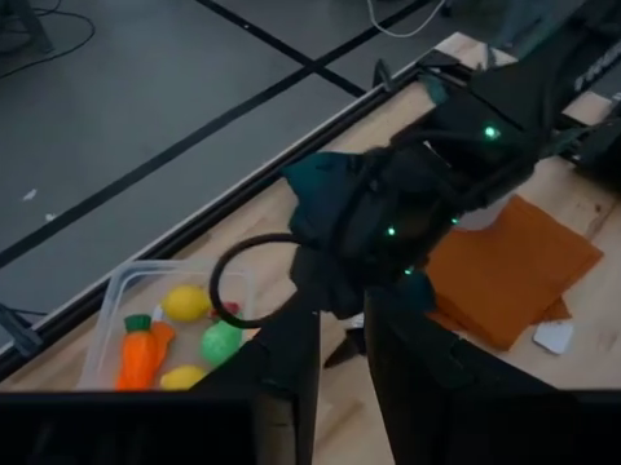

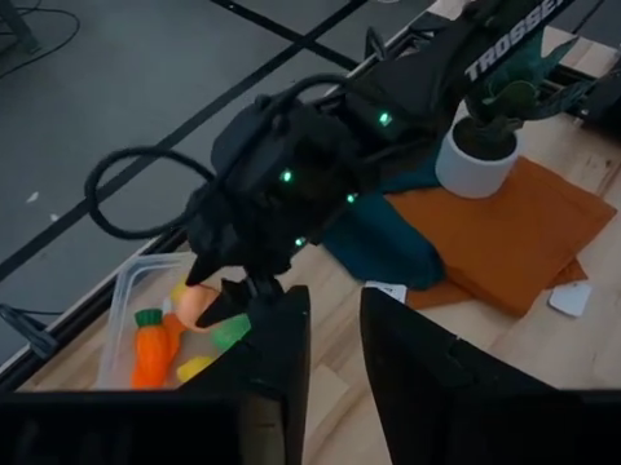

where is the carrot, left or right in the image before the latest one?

left

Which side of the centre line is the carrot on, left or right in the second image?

left

